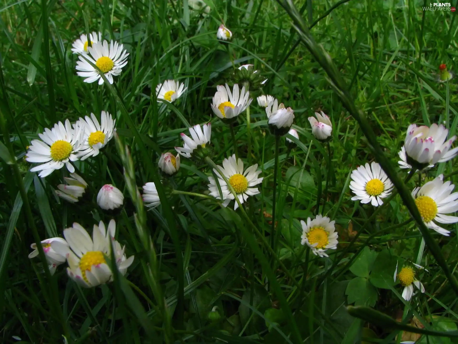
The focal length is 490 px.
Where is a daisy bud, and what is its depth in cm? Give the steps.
Location: (321, 126)
Edges: (317, 112), (325, 140)
Size in the image = √((325 - 317)² + (140 - 112)²) = 29 px
Physical size ≈ 1.0 cm
Distance from the camera = focal length × physical size / size in the image = 490 × 1.0 / 29 = 16.9 cm
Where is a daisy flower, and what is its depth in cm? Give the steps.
Location: (92, 253)
Edges: (53, 241), (128, 266)
Size in the image = √((128 - 53)² + (266 - 241)²) = 79 px
Physical size ≈ 2.2 cm
Distance from the camera = focal length × physical size / size in the image = 490 × 2.2 / 79 = 13.6 cm
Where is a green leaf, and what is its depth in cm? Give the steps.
Location: (361, 292)
Edges: (348, 284), (376, 301)
Size in the image = √((376 - 348)² + (301 - 284)²) = 33 px
Physical size ≈ 1.1 cm
Distance from the camera = focal length × physical size / size in the image = 490 × 1.1 / 33 = 16.3 cm
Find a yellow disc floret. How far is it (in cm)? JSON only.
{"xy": [91, 261], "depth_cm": 14.0}
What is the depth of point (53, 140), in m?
0.191
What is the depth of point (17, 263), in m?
0.185
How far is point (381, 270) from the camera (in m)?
0.175
